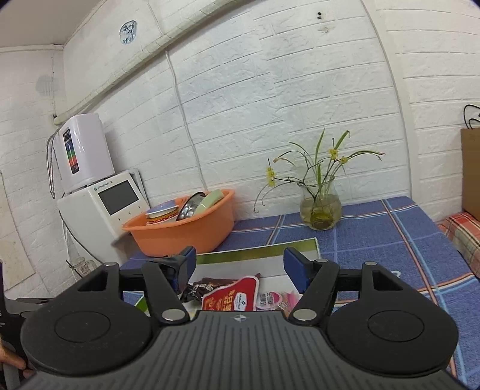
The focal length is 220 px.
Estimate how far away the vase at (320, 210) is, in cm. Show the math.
Real size ~ 11.8 cm
Endpoints: (315, 182), (325, 230)
Size in pixels = sqrt((325 - 315)**2 + (230 - 182)**2) = 49 px
Distance = focal length * real size / size in pixels = 220 * 11.8 / 49 = 53.0 cm
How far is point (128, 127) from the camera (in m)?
0.814
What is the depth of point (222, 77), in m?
0.627
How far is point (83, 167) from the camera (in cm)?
68.8
